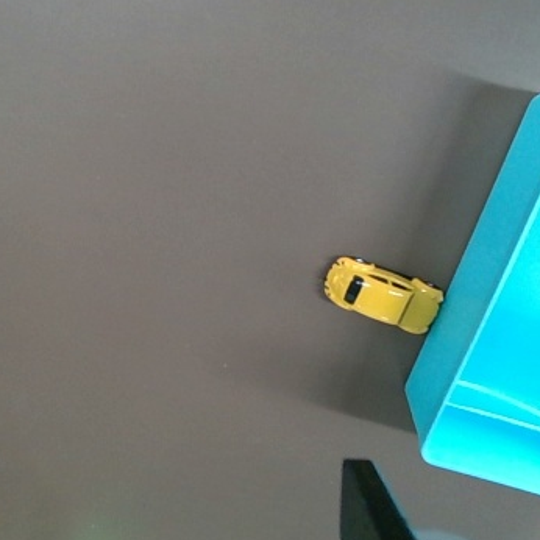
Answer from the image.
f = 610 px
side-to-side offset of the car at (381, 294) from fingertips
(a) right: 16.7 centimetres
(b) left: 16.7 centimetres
(a)
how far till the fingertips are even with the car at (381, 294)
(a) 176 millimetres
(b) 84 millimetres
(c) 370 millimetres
(c)
